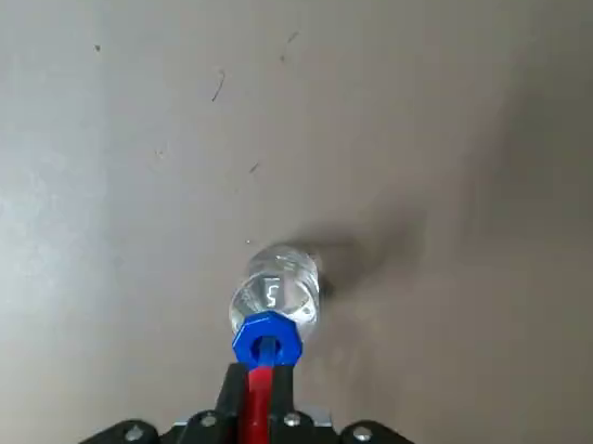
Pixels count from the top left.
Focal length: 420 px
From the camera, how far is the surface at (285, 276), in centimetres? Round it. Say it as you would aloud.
twenty-six centimetres
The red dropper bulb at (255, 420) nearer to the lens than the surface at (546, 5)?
yes
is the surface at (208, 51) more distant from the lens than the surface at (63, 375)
no
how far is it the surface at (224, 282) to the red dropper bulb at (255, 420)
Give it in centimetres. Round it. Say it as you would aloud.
nineteen centimetres
